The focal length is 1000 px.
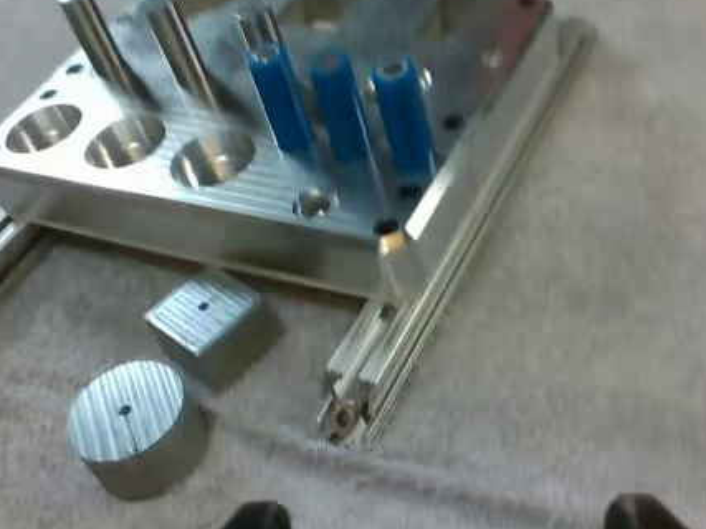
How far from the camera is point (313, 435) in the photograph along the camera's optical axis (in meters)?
0.41

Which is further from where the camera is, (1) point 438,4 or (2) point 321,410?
(1) point 438,4

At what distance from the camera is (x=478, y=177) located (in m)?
0.45

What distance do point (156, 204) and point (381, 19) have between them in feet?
0.50

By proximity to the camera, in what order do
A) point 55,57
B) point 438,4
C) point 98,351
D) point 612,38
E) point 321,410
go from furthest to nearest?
point 55,57
point 612,38
point 438,4
point 98,351
point 321,410

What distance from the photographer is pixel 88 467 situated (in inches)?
16.01

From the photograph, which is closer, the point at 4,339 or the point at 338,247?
the point at 338,247

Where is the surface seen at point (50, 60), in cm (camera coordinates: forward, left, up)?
(68.5, 20.0, 13.6)

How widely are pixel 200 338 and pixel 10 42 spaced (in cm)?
38.0

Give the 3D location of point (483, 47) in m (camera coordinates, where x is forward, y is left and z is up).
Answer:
(0.482, -0.063, 0.104)

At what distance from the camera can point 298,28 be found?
530 millimetres

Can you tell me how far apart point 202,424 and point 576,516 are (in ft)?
0.53

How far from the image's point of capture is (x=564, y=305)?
434 millimetres

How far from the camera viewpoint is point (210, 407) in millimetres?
439

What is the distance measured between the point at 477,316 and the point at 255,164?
0.12 metres

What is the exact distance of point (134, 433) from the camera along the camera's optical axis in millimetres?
402

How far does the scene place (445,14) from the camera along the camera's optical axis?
51.6 cm

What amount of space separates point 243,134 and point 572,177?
0.16 m

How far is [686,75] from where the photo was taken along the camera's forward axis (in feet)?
1.71

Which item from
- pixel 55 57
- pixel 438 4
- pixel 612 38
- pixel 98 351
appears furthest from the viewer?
pixel 55 57

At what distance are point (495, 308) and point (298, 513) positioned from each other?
125 mm

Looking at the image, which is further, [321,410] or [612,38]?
[612,38]

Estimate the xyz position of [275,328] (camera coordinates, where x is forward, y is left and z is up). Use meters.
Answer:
(0.454, 0.035, -0.029)
